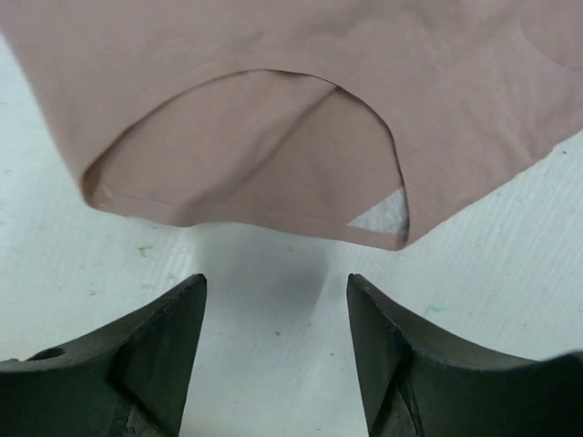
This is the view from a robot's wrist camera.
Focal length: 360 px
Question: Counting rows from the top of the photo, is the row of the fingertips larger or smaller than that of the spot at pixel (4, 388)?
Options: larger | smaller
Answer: smaller

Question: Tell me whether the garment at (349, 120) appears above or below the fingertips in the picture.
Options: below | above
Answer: above

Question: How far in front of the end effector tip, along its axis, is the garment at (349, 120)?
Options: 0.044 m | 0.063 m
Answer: 0.063 m

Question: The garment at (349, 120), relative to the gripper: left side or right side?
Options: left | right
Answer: right

